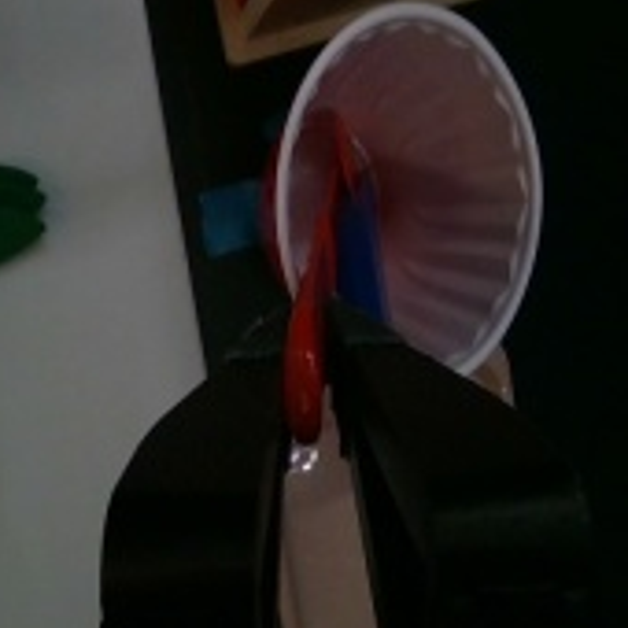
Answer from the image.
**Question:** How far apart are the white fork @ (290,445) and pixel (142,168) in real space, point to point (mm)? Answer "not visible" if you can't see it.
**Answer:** not visible

**Question:** From this vantage point, how far off is the red cup @ (430,179) (mm)? Answer "not visible" if you can't see it.
**Answer:** 262

